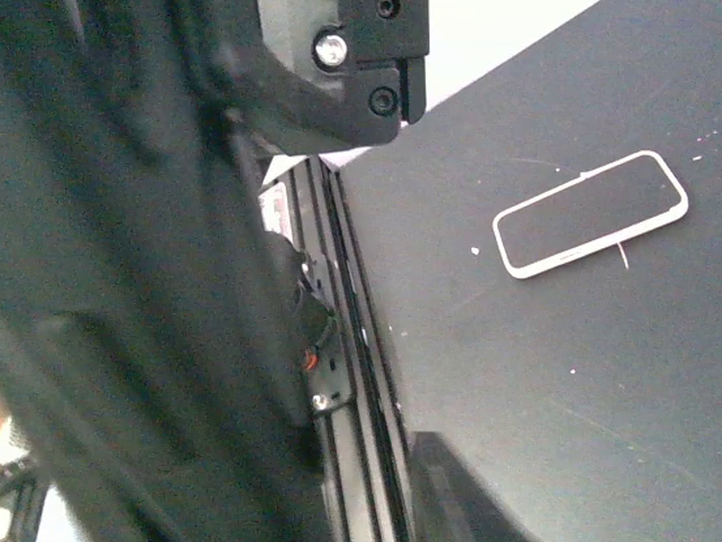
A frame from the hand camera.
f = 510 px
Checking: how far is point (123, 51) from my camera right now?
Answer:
About 6.4 cm
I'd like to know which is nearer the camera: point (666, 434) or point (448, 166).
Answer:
Point (666, 434)
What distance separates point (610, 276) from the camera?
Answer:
About 42.5 cm
